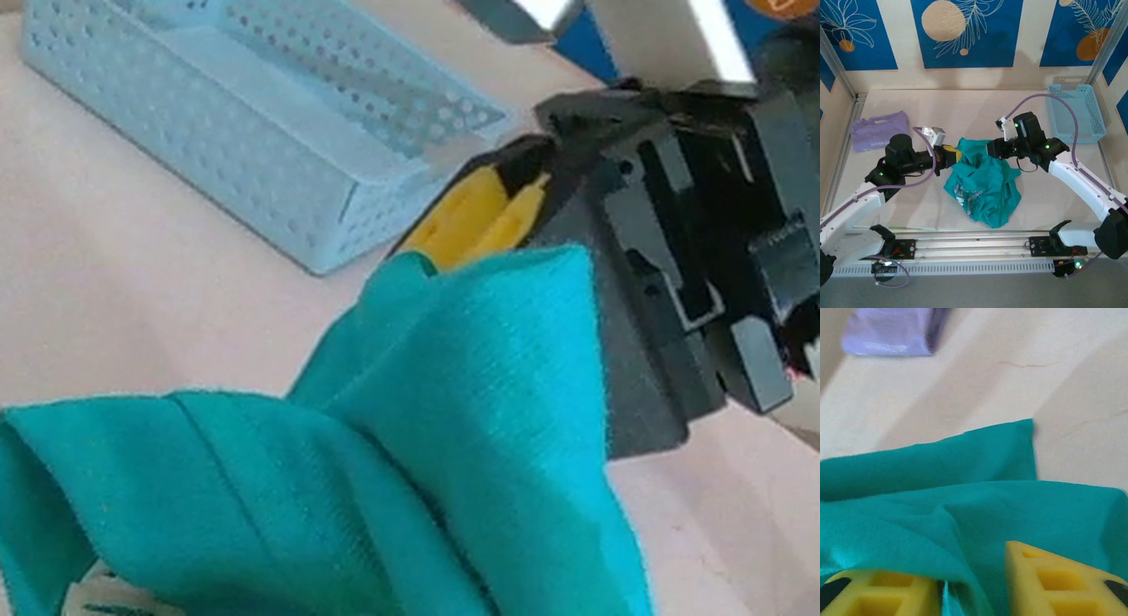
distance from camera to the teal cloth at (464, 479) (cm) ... 8
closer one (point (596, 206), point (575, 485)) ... point (575, 485)
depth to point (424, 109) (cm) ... 74
